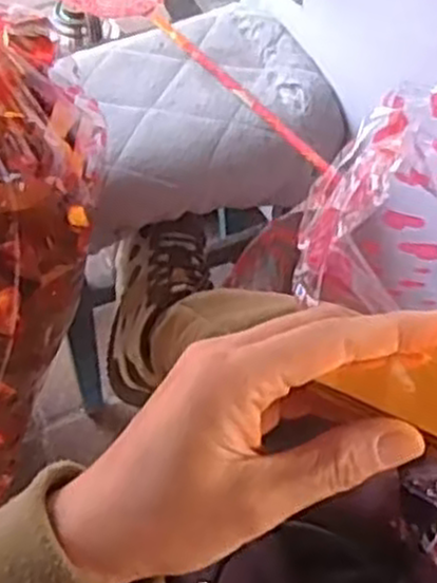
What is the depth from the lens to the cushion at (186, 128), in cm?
91.8
